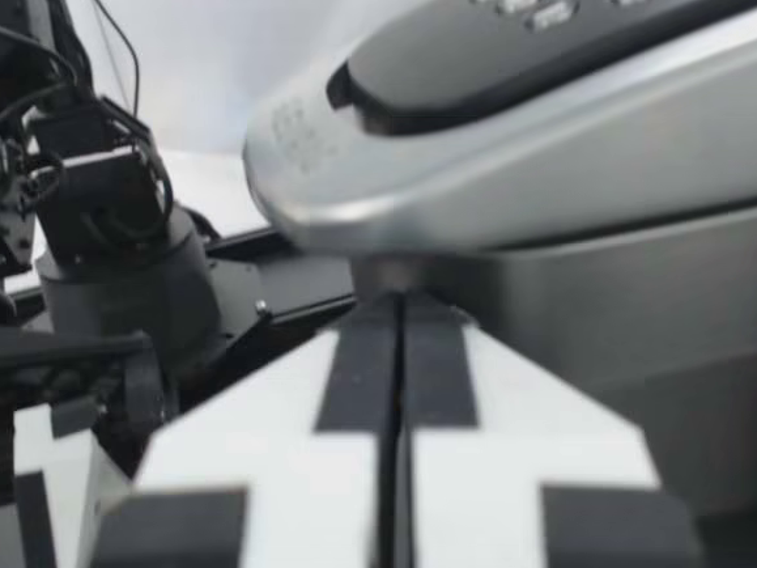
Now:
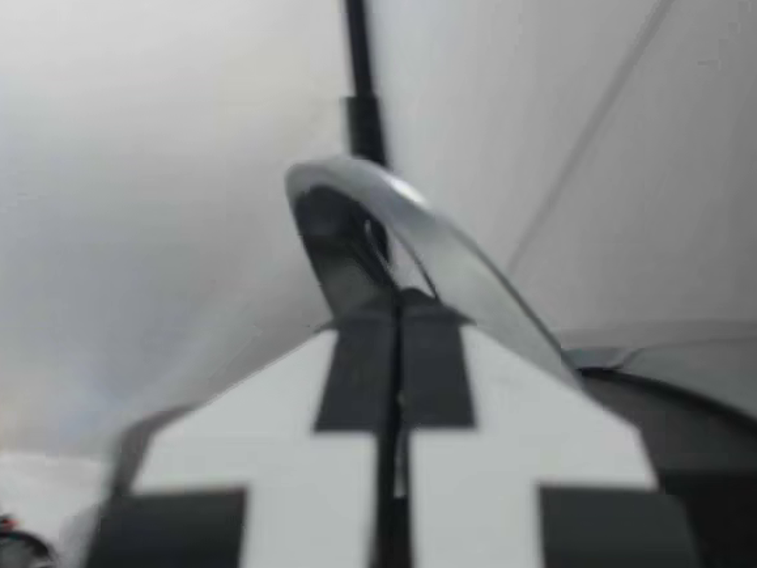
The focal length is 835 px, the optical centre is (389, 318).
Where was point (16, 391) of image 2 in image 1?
[160, 92]
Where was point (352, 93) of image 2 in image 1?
out of view
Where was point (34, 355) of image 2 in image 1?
[176, 52]
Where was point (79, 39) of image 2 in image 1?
out of view
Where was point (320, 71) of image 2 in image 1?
out of view
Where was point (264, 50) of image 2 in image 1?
out of view
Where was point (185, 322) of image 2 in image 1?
[327, 13]
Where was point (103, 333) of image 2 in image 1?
[244, 26]
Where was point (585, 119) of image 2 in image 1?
out of view
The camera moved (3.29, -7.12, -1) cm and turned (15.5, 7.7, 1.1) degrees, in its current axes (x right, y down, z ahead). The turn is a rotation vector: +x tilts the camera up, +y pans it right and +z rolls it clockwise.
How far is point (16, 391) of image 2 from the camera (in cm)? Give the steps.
Match in image 1: (160, 92)
Lens distortion: small
Without the rotation = (160, 92) rotated by (-15.5, -7.7, -1.1) degrees = (42, 324)
Shift in y = 324 − 391 = -67 px
Pixels from centre = 324 − 318 = 6 px
Depth = (focal length × move down − pixels from centre × move ahead) / shift = (835 × (-7.12) − 6 × (-1)) / (-67) = (-5945.2 − (-6)) / (-67) = -5939.2 / (-67) = 88.6 cm
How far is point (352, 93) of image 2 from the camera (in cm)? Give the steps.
Match in image 1: out of view, so can't triangulate
Depth ≈ 73.5 cm
